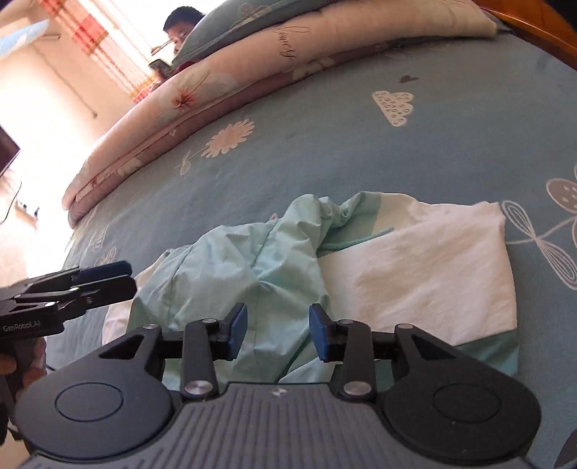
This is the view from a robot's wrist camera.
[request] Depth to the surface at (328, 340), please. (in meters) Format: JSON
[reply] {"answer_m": 0.097}
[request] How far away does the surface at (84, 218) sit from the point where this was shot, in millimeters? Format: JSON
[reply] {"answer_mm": 1070}
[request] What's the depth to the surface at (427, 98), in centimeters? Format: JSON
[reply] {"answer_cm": 34.6}
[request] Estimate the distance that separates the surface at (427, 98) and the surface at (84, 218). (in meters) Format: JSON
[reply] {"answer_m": 1.409}
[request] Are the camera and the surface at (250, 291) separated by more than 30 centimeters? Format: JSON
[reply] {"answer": false}
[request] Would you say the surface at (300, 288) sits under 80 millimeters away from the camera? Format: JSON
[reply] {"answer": false}
